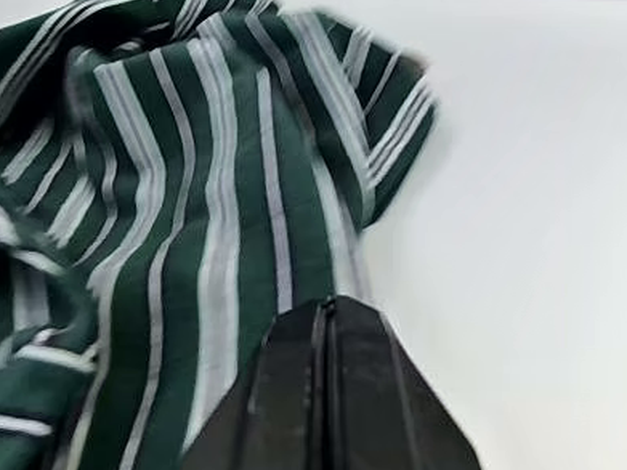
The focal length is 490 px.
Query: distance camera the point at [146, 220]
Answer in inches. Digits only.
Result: 7.0
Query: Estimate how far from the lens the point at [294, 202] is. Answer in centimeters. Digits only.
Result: 15.4
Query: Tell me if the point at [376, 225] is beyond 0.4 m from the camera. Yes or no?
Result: no
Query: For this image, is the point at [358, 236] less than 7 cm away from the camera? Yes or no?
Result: no
